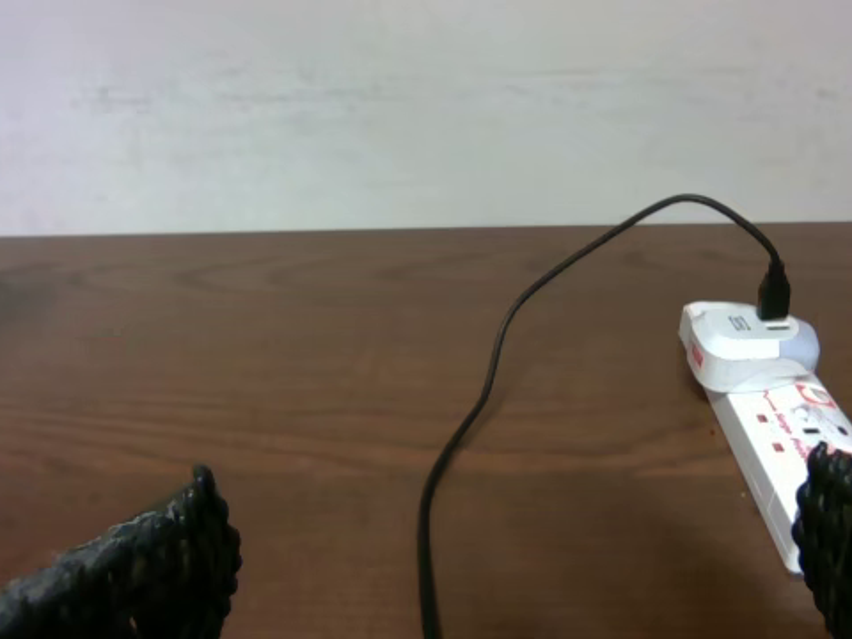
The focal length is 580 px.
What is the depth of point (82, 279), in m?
0.548
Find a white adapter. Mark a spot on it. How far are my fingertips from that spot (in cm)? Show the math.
Where the fingertips would meet: at (499, 528), depth ~ 9.5 cm
White adapter: at (751, 355), depth ~ 32.3 cm
Ahead = object depth - fingertip depth = 32.3 - 9.5 = 22.8 cm
Right of the fingertips ~ 14.2 cm
Down from the fingertips ~ -1.3 cm
Total distance = sqrt(ahead**2 + right**2 + down**2) = sqrt(22.8**2 + 14.2**2 + (-1.3)**2) = 26.9 cm
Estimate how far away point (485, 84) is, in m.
0.546
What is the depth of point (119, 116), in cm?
56.7
